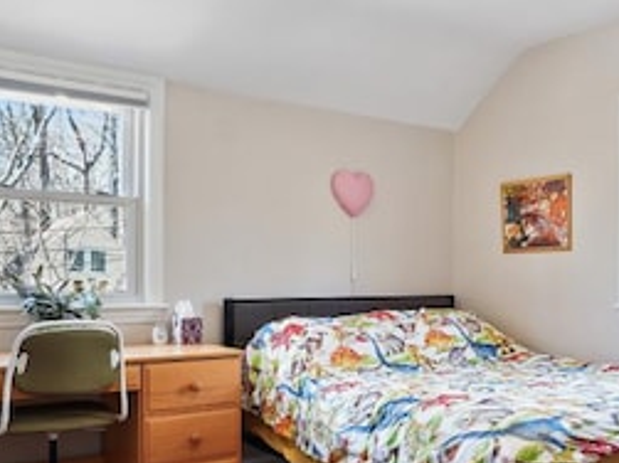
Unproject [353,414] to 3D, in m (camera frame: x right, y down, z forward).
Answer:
(0.18, 0.70, 2.73)

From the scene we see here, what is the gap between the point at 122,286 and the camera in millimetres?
3652

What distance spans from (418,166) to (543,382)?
5.96ft

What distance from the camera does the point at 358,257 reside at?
421cm

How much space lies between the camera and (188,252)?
12.3ft

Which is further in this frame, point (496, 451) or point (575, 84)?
point (575, 84)

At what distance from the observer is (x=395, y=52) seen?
3897mm

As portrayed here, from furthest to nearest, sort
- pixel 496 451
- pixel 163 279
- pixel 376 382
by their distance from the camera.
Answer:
pixel 163 279 > pixel 376 382 > pixel 496 451

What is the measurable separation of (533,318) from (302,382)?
151 centimetres

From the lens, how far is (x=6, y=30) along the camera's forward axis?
3298 millimetres

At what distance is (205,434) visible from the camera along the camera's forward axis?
3.14m

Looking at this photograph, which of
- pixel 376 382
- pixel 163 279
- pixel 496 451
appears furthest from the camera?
pixel 163 279

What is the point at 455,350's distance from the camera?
370 centimetres

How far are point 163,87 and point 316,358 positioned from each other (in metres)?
1.51

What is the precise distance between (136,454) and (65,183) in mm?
1308

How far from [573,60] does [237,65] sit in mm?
1728

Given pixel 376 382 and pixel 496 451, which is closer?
pixel 496 451

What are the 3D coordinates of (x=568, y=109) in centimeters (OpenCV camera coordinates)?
(139, -65, 377)

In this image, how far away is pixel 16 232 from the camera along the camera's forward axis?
3.46m

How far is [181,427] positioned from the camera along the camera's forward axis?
310cm

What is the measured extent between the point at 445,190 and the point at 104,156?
1989 millimetres

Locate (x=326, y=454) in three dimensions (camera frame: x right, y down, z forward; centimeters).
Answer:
(8, 87, 279)

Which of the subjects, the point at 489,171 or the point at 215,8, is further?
the point at 489,171
